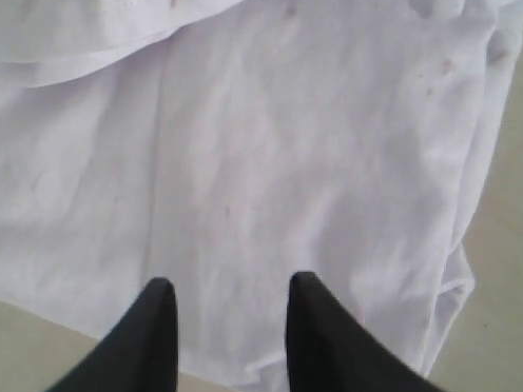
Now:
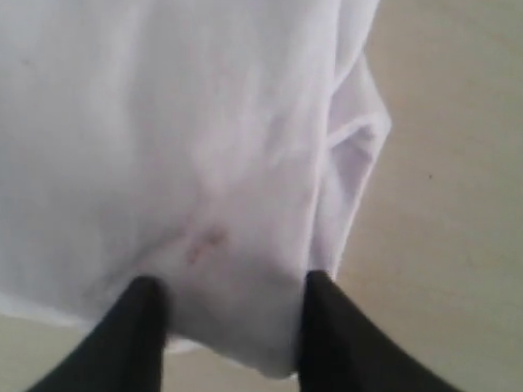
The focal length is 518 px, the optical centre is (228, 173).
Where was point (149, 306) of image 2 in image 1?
on the gripper
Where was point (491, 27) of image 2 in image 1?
[522, 237]
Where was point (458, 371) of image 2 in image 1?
out of view
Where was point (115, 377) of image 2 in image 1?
on the gripper
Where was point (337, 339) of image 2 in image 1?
on the gripper
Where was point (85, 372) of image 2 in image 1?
on the gripper
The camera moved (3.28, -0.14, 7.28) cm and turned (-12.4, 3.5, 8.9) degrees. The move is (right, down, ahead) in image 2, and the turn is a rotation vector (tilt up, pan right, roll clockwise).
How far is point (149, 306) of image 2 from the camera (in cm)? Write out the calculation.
In image 1: it moves with the camera, so can't triangulate
Depth by eye ≈ 10.1 cm
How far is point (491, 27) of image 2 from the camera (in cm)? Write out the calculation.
In image 1: (522, 237)
Lens distortion: small
With the camera's turn undone = (522, 237) rotated by (12.4, -3.5, -8.9) degrees = (481, 82)
Shift in y = 82 − 27 = 55 px
Pixels from centre = 82 − 173 = -91 px
Depth = (focal length × move down − pixels from centre × move ahead) / shift = (518 × (-0.14) − (-91) × 7.28) / 55 = (-72.52 − (-662.48)) / 55 = 589.96 / 55 = 10.7 cm
